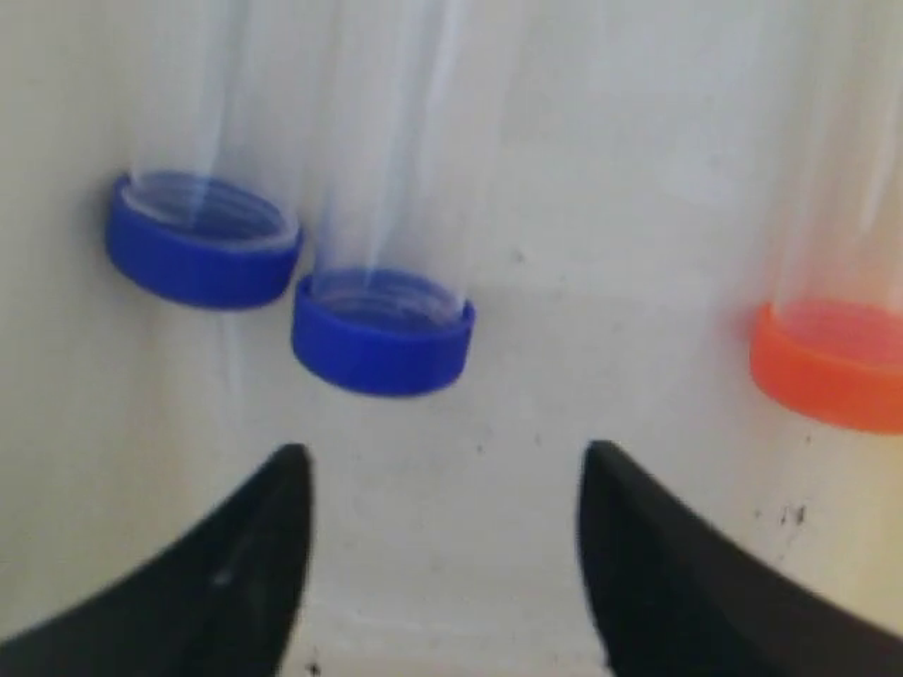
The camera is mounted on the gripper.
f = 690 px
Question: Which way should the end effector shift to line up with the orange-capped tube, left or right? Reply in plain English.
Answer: Going by the photo, right.

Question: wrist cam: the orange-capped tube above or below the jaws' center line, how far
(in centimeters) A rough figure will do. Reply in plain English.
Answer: Moving 2 cm up aligns it.

